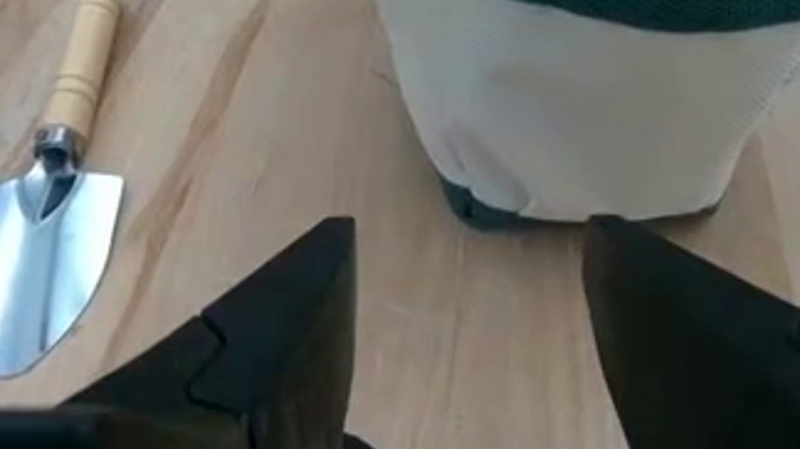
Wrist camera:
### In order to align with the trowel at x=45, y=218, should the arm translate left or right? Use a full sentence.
Compared with the jaws, the trowel at x=45, y=218 is off to the left.

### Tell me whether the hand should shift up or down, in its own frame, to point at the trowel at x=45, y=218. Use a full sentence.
For pointing at the trowel at x=45, y=218, the required vertical shift in the gripper's frame is down.

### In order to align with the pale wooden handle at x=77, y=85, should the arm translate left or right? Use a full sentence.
Compared with the jaws, the pale wooden handle at x=77, y=85 is off to the left.

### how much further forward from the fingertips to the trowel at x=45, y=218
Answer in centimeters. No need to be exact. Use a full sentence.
Along the tool axis, the trowel at x=45, y=218 sits beyond the tool tip by 13 centimeters.

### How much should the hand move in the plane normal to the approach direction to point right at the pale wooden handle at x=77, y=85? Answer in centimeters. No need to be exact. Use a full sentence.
Aligning the claw with the pale wooden handle at x=77, y=85 in the gripper's frame takes 12 centimeters to the left and 3 centimeters down.

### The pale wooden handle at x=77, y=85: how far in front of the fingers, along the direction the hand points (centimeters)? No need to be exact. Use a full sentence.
Along the gripper's pointing direction, the pale wooden handle at x=77, y=85 lies ahead of the fingertips by 17 centimeters.

